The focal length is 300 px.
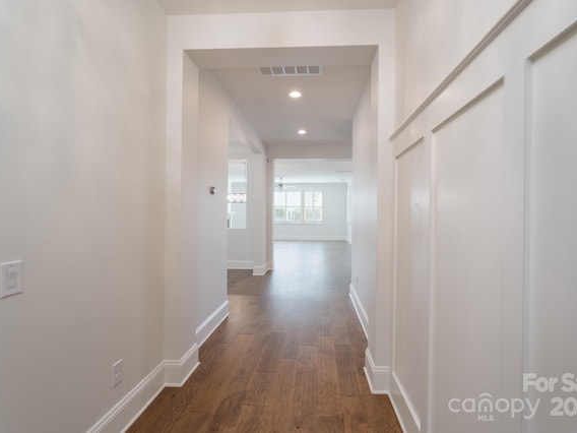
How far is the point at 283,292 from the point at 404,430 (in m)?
3.24

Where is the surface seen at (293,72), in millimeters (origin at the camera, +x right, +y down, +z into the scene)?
(49, -1332, 2788)

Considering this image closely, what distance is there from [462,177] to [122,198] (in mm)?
1700

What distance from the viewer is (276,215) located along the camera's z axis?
1440 cm

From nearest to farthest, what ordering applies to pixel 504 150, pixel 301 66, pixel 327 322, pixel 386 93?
1. pixel 504 150
2. pixel 386 93
3. pixel 301 66
4. pixel 327 322

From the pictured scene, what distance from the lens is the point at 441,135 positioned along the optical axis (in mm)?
1250

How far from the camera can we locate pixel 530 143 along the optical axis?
0.71 metres

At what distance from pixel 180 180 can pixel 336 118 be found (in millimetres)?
2928

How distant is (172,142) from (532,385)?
89.2 inches

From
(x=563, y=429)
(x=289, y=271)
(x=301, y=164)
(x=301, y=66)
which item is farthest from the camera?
(x=301, y=164)

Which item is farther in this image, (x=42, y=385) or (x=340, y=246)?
(x=340, y=246)

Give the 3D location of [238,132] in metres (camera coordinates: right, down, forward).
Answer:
(-0.69, -1.18, 4.26)

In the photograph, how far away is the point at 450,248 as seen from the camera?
1.16 metres

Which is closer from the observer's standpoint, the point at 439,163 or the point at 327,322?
the point at 439,163

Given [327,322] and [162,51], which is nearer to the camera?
[162,51]

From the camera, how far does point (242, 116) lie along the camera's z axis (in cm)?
429

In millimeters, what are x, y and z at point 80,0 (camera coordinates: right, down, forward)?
(-958, -1000, 1443)

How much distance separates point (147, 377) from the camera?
6.54 feet

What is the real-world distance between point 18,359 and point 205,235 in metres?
1.81

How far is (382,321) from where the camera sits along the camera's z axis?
2.04 m

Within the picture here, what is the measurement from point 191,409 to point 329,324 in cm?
179

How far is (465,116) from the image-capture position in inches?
41.3

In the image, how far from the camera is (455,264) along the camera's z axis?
3.67ft
